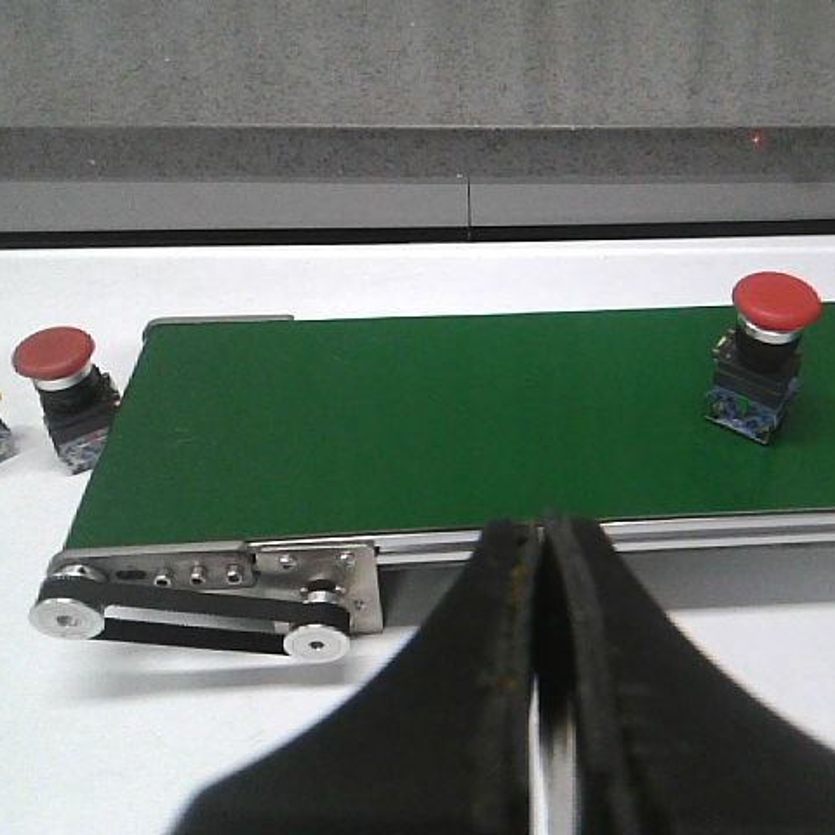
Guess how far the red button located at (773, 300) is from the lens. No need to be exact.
~0.38 m
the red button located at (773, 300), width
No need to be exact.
~0.04 m
